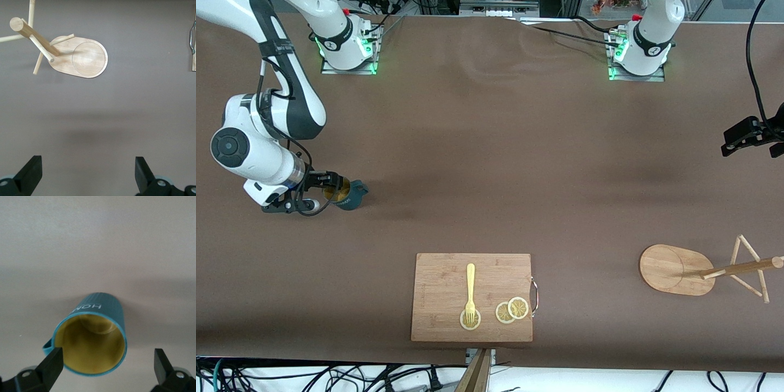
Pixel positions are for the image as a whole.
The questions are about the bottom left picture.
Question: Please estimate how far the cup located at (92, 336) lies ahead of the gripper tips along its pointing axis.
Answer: 9.6 centimetres

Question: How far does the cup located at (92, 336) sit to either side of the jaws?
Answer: 3.4 centimetres left

